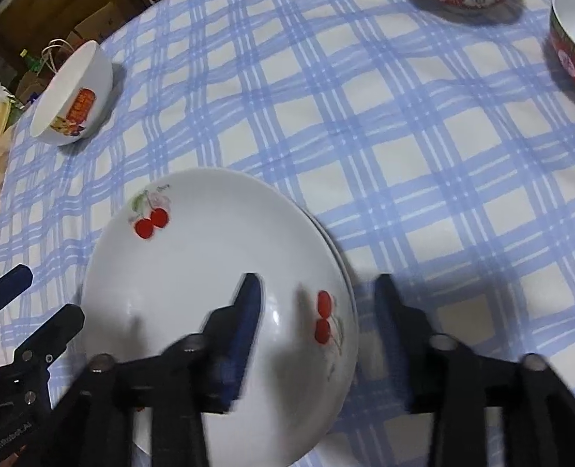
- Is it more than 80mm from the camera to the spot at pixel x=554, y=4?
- Yes.
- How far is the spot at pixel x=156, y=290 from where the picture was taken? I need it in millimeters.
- 210mm.
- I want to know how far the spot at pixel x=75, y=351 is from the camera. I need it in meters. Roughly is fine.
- 0.23m.
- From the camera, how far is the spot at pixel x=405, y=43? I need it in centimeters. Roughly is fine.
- 20cm.
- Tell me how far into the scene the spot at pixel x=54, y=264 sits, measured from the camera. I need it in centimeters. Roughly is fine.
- 27cm.
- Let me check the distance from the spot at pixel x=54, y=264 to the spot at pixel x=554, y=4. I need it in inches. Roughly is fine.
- 19in.
